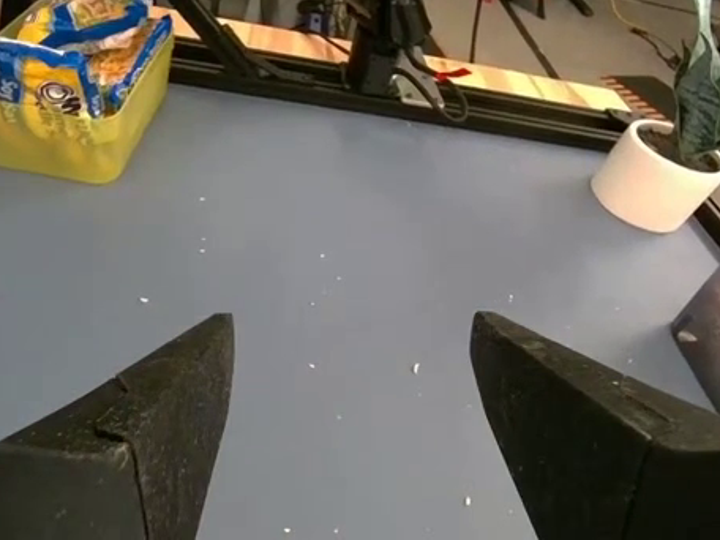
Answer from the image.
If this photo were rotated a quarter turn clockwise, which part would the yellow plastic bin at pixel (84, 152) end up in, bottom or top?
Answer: top
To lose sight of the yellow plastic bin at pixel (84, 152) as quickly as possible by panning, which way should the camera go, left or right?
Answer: right
